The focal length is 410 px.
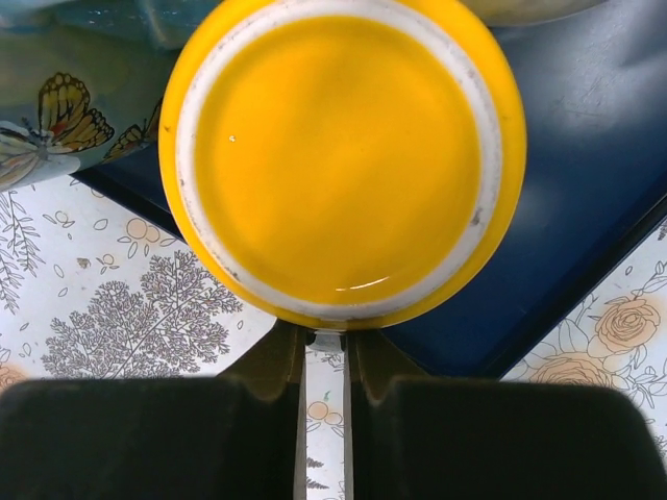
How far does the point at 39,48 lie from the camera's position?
0.287ft

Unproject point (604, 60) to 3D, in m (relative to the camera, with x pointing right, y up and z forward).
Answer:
(0.097, 0.069, 0.145)

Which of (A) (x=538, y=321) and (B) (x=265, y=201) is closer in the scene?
(B) (x=265, y=201)

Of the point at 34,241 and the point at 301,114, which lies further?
the point at 34,241

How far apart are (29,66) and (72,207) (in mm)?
120

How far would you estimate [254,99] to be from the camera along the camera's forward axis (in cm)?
8.6

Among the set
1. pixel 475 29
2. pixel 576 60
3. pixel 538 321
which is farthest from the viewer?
pixel 538 321

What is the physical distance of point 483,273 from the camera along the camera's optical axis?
18.1 cm

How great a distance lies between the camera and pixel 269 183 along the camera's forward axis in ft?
0.297

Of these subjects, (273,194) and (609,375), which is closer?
(273,194)

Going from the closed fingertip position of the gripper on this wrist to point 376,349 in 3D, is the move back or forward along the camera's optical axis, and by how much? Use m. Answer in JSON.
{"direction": "back", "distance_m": 0.054}

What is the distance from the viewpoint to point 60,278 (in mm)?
206

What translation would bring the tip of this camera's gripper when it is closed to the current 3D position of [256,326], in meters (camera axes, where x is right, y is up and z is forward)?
(-0.037, -0.017, 0.056)

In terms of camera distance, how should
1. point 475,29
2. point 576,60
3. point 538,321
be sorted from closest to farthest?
point 475,29
point 576,60
point 538,321

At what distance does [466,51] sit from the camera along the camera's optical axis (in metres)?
0.078

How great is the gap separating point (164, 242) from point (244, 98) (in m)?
0.126

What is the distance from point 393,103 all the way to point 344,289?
4.2 cm

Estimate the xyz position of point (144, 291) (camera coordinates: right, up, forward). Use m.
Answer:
(-0.095, -0.018, 0.204)

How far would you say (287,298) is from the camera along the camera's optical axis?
0.321ft

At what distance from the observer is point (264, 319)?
0.203 metres

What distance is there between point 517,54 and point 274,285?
124 millimetres

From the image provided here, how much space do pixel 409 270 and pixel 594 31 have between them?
121 millimetres

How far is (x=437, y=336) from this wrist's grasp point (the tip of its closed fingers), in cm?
7.1

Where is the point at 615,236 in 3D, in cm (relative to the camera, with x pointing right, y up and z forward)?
(11.7, 0.7, 16.8)

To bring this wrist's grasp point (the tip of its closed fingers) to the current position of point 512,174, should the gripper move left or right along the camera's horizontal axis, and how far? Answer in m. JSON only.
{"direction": "right", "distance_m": 0.038}

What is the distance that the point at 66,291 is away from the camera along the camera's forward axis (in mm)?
209

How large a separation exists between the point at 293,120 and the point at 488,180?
0.138ft
